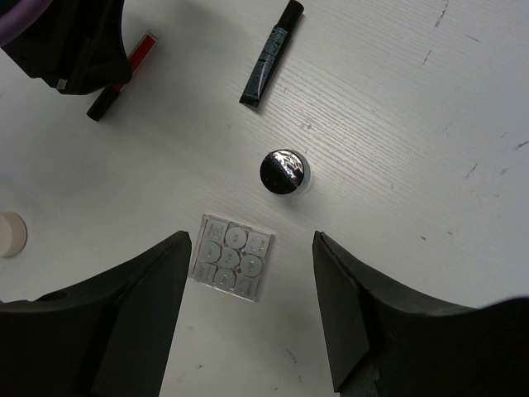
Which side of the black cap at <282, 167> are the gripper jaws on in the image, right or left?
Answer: left
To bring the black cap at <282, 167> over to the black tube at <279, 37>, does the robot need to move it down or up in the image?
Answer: up
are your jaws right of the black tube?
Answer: no
